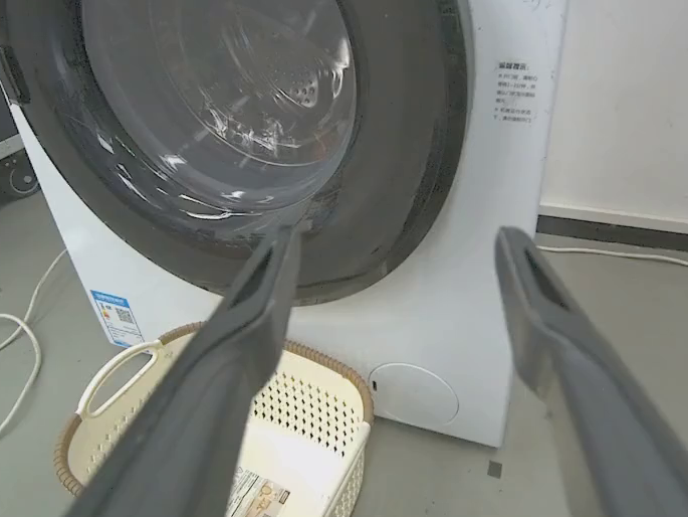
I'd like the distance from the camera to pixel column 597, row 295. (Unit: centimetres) Measured from the camera, pixel column 597, row 295 is 84.8 centimetres away.
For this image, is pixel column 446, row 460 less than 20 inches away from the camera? no
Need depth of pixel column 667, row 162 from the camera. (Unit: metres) In camera coordinates, pixel column 667, row 162 has a depth of 0.828 metres.
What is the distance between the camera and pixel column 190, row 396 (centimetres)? From the viewpoint of this photo, pixel column 190, row 396 is 7.4 centimetres away.
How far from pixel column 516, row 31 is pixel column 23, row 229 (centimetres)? The direct distance between pixel column 23, row 229 and pixel column 516, row 31 works out to 125.1 centimetres.
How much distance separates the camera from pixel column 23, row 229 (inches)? Pixel column 23, row 229 has a depth from the camera of 47.8 inches.
